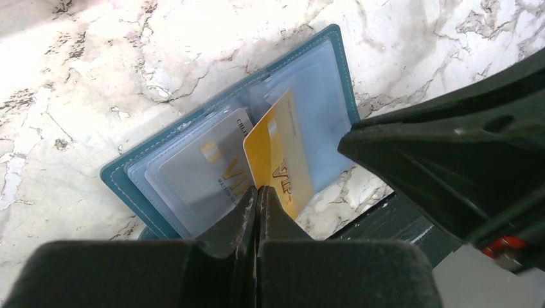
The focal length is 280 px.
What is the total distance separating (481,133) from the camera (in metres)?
0.10

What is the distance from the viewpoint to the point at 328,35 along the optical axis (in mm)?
176

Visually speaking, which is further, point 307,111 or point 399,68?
point 399,68

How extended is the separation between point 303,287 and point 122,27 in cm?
15.1

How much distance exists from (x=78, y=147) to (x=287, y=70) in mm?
116

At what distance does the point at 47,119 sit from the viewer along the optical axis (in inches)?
5.06

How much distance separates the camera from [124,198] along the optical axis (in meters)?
0.14

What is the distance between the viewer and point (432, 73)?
247mm

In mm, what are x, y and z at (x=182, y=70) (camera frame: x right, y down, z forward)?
(-51, -48, 151)

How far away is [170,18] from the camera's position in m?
0.14

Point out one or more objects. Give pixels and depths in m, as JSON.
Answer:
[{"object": "silvery-grey credit card", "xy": [206, 170], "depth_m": 0.143}, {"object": "teal card holder", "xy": [128, 181], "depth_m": 0.134}, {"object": "gold credit card", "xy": [280, 154], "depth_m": 0.159}]

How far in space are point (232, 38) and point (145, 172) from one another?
0.294 feet

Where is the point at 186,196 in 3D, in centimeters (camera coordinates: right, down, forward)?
(-4.5, 2.0, 14.2)

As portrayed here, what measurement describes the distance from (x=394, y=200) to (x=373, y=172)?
0.12 meters

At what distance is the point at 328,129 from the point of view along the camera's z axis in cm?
19.3

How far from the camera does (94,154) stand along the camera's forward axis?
0.14 metres

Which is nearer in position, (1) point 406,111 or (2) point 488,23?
(1) point 406,111

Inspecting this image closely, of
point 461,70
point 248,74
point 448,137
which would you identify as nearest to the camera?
point 448,137
